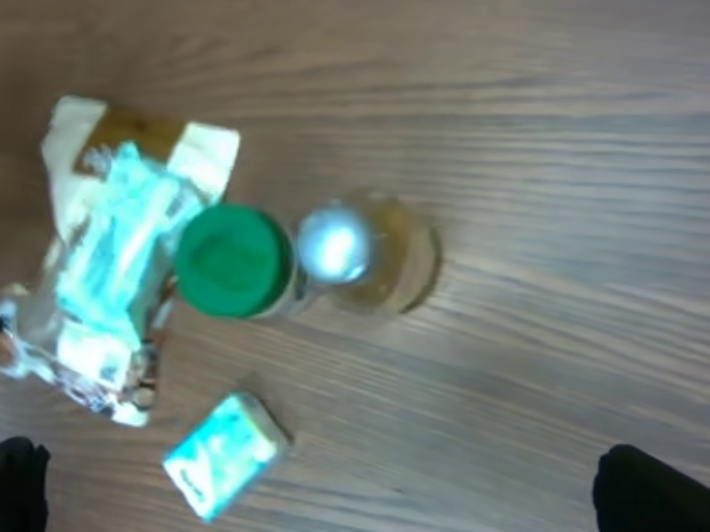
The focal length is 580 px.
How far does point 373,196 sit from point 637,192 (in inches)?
6.36

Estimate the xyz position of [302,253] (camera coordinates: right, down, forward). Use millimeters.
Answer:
(-21, -5, 232)

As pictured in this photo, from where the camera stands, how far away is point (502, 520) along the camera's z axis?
1.181 feet

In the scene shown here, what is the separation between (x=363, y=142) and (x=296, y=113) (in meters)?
0.055

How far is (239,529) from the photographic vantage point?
1.334 feet

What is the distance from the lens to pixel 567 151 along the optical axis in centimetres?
36.2

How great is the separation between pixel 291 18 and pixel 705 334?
33.8cm

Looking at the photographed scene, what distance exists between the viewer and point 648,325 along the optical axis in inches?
13.57

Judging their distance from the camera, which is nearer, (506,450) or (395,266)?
(395,266)

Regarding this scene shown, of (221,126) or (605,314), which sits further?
(221,126)

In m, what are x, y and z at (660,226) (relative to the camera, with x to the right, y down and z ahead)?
(0.179, -0.023, 0.346)

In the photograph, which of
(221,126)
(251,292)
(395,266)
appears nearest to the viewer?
(395,266)

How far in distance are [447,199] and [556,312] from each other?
0.321 feet

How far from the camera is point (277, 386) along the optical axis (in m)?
0.405

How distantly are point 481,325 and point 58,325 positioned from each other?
11.43 inches

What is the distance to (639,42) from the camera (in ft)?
1.163

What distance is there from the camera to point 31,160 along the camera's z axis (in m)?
0.473

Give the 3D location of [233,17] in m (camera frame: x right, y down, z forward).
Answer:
(-0.091, -0.187, 0.430)

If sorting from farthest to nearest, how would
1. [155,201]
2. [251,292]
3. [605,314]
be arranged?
1. [155,201]
2. [605,314]
3. [251,292]

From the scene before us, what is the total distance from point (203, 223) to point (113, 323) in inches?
4.35

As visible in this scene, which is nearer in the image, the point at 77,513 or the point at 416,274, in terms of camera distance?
the point at 416,274

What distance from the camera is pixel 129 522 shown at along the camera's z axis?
0.431 meters

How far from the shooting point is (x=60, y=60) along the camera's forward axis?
0.471m
